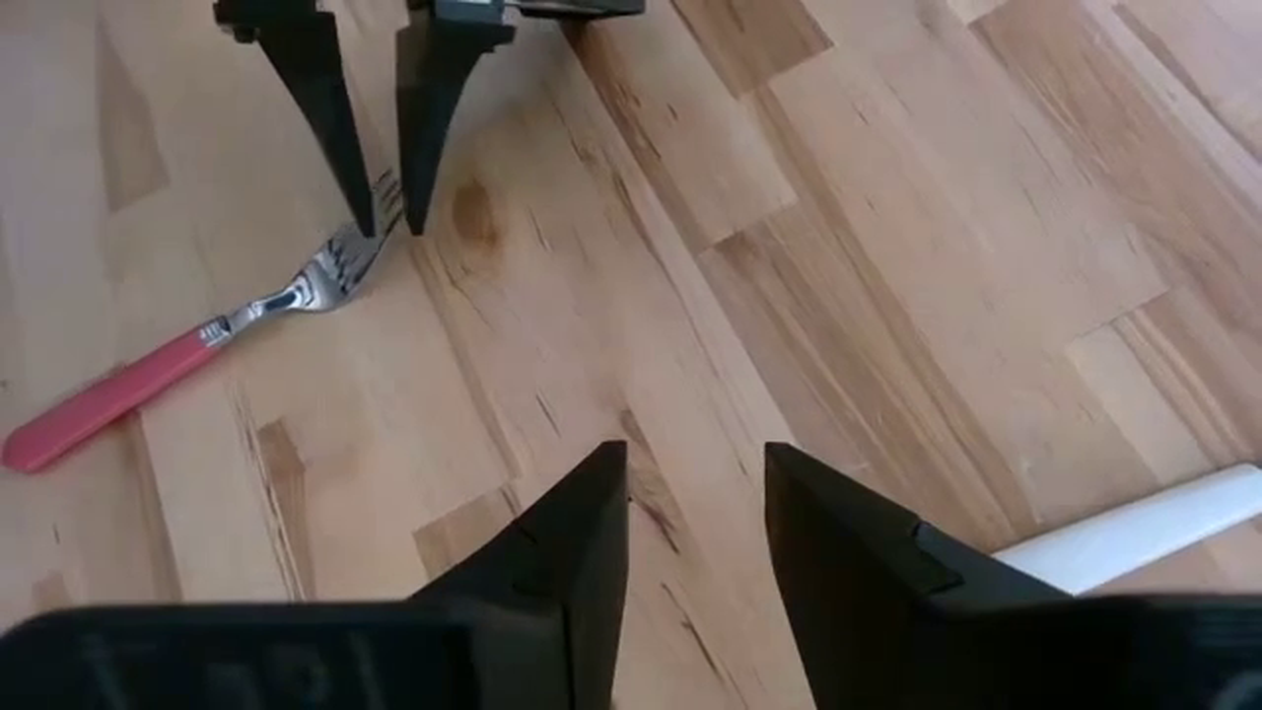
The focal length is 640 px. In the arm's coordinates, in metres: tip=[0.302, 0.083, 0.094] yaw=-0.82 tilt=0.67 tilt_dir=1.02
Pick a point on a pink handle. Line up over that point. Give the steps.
Pink handle: pixel (54, 432)
Where the gripper would land: (742, 499)
Error right in the image ≈ -0.267 m
Error up in the image ≈ 0.026 m
Image right, in the arm's axes = (cos(yaw), sin(yaw)) = (cos(-0.82), sin(-0.82)) = (0.682, -0.731)
Image up, in the arm's axes = (-sin(yaw), cos(yaw)) = (0.731, 0.682)
Move = error right · image right + error up · image up = -0.267 · (0.682, -0.731) + 0.026 · (0.731, 0.682) = (-0.163, 0.213) m
Goal = tip + move = (0.302, 0.083) + (-0.163, 0.213) = (0.139, 0.296) m
Length of the move = √((-0.163)² + 0.213²) = 0.268 m
Lined up before the move (within 0.02 m)? 0.268 ≥ 0.02, so no
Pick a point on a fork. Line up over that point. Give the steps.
Fork: pixel (326, 284)
Where the gripper would land: (742, 499)
Error right in the image ≈ -0.156 m
Error up in the image ≈ 0.082 m
Image right, in the arm's axes = (cos(yaw), sin(yaw)) = (cos(-0.82), sin(-0.82)) = (0.682, -0.731)
Image up, in the arm's axes = (-sin(yaw), cos(yaw)) = (0.731, 0.682)
Move = error right · image right + error up · image up = -0.156 · (0.682, -0.731) + 0.082 · (0.731, 0.682) = (-0.046, 0.170) m
Goal = tip + move = (0.302, 0.083) + (-0.046, 0.170) = (0.256, 0.253) m
Length of the move = √((-0.046)² + 0.170²) = 0.176 m
Lined up before the move (within 0.02 m)? 0.176 ≥ 0.02, so no
